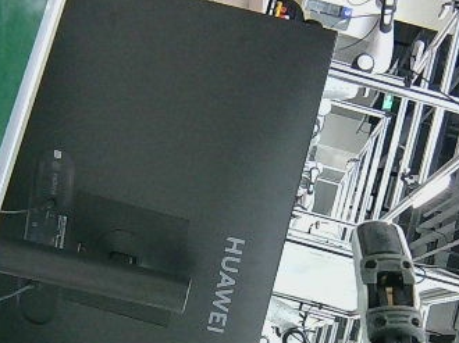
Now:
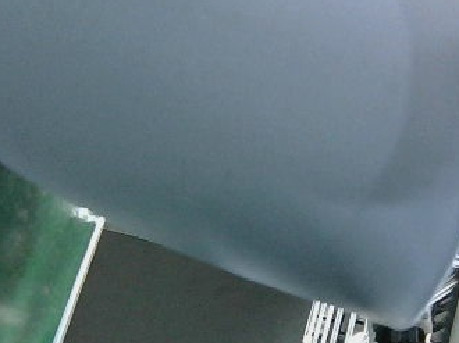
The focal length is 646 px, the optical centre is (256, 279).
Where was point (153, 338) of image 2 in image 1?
[179, 88]
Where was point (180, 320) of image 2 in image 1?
[204, 69]
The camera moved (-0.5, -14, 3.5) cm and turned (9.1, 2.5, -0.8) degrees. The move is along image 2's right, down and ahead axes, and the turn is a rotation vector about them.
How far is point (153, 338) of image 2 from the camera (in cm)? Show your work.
In image 1: (179, 88)
Lens distortion: small
Without the rotation = (179, 88) rotated by (-9.1, -2.5, 0.8) degrees = (155, 193)
Parallax in y = 193 - 338 = -145 px
Pixels from centre = 193 - 279 = -86 px
Depth = (focal length * move down - pixels from centre * move ahead) / parallax = (646 * (-14) - (-86) * 3.5) / (-145) = (-9044 - (-301)) / (-145) = -8743 / (-145) = 60.3 cm
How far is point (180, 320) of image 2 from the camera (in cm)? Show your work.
In image 1: (204, 69)
Lens distortion: small
Without the rotation = (204, 69) rotated by (-9.1, -2.5, 0.8) degrees = (180, 176)
Parallax in y = 176 - 320 = -144 px
Pixels from centre = 176 - 279 = -103 px
Depth = (focal length * move down - pixels from centre * move ahead) / parallax = (646 * (-14) - (-103) * 3.5) / (-144) = (-9044 - (-360.5)) / (-144) = -8683.5 / (-144) = 60.3 cm
